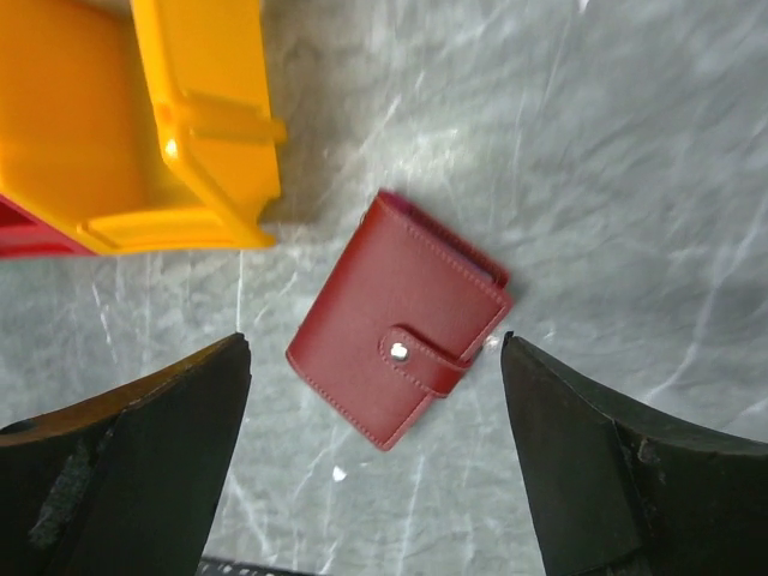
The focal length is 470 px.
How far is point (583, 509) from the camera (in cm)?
8.5
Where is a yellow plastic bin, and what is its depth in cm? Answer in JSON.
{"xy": [139, 135], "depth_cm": 27.8}
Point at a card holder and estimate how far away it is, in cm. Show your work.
Pixel: (399, 323)
Edge pixels: (335, 408), (455, 234)
Span in the image = √((455 - 335)² + (408 - 234)²) = 211 px
Physical span ≈ 10.7 cm
Depth = focal length · physical span / span in the image = 470 · 10.7 / 211 = 23.8 cm
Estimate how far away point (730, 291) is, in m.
0.179
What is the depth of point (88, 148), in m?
0.254
